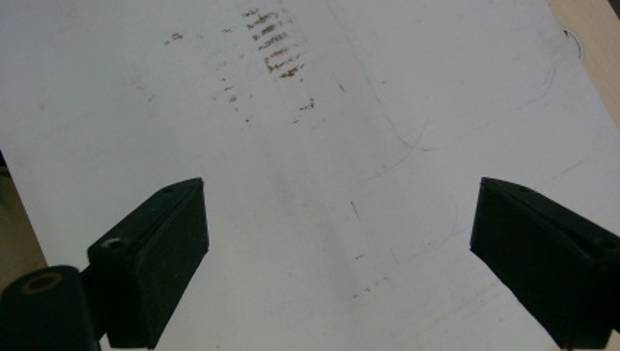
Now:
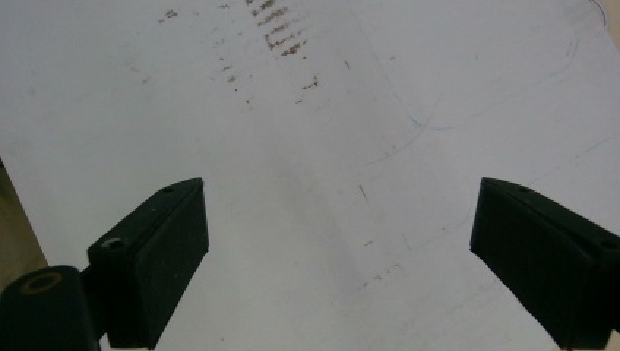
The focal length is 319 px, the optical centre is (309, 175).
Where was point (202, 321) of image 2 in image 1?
[199, 329]
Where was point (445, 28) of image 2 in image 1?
[433, 55]
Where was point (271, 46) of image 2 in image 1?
[270, 68]
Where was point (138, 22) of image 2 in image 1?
[145, 43]
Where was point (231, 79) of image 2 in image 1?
[232, 99]
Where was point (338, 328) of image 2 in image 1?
[329, 338]
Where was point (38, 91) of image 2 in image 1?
[47, 106]
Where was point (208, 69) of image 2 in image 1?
[210, 89]
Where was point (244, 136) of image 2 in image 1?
[243, 153]
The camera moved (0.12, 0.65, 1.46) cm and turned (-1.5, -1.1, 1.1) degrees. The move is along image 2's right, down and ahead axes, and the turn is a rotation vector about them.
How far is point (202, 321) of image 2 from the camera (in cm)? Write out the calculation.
Match in image 1: (199, 329)
Lens distortion: small
Without the rotation = (199, 329) rotated by (1.5, 1.1, -1.1) degrees = (210, 320)
Disparity in x = 210 - 202 = 8 px, too small to triangulate
Depth by eye ≈ 23.8 cm
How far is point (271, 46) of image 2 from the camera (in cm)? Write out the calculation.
Match in image 1: (270, 68)
Lens distortion: small
Without the rotation = (270, 68) rotated by (1.5, 1.1, -1.1) degrees = (274, 60)
Disparity in y = 60 - 46 = 14 px
Pixels from centre = 60 - 175 = -115 px
Depth = (focal length * move down - pixels from centre * move ahead) / disparity = (319 * 0.65 - (-115) * 1.46) / 14 = (207.35 - (-167.9)) / 14 = 375.25 / 14 = 26.8 cm
